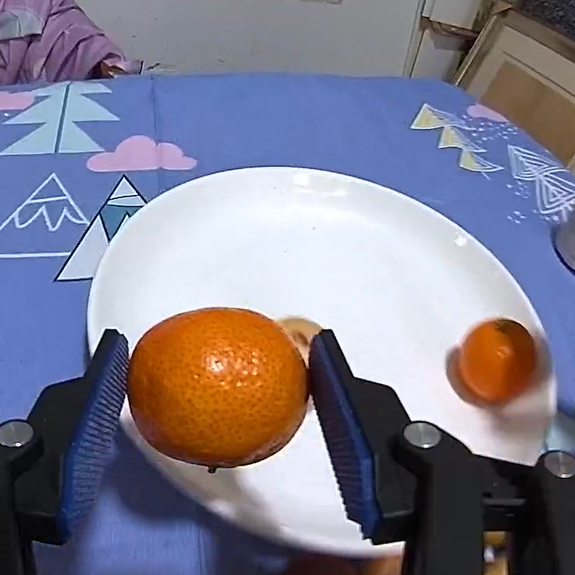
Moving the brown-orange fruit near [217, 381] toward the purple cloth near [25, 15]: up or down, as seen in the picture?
up

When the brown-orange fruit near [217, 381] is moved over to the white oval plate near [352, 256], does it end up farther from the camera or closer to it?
farther

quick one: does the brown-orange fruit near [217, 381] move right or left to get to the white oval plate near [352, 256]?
right

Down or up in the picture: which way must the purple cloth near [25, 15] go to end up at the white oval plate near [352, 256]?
down

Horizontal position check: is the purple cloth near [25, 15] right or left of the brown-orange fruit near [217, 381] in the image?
left

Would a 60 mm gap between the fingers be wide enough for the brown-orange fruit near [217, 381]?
Yes.

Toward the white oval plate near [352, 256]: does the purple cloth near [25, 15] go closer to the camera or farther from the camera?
closer

